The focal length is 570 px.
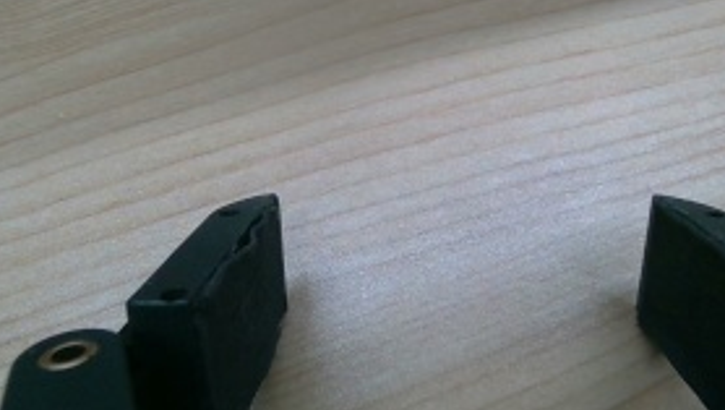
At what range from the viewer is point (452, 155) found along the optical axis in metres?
0.123

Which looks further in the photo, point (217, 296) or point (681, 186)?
point (681, 186)

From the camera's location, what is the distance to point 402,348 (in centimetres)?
10.3

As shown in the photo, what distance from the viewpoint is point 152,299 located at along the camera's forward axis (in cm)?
6.6

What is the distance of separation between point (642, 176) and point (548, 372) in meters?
0.048

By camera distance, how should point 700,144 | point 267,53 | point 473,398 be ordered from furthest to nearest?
point 267,53 > point 700,144 > point 473,398

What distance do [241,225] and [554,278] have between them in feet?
0.198

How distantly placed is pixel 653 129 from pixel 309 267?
0.267 feet

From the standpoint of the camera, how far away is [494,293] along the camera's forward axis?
0.106 meters

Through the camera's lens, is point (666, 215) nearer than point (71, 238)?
Yes

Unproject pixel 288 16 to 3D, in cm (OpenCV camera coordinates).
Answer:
(-1.9, -4.8, 14.7)

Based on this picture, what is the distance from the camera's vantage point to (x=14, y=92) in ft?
0.461

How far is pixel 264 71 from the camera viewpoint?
0.138 m

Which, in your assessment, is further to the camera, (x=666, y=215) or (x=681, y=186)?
(x=681, y=186)

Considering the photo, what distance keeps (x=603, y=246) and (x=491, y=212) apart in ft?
0.076

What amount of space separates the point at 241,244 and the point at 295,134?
0.052m

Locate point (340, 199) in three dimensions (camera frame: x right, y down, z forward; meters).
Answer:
(-0.004, -0.001, 0.119)

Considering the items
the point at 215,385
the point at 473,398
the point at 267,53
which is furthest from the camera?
the point at 267,53

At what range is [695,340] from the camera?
0.075 m

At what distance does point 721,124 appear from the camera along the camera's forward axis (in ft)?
0.397

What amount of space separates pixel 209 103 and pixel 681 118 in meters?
0.108

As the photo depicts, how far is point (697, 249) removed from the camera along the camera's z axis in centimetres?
7.4

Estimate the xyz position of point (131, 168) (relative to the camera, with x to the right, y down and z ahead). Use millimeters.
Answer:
(-50, -8, 127)
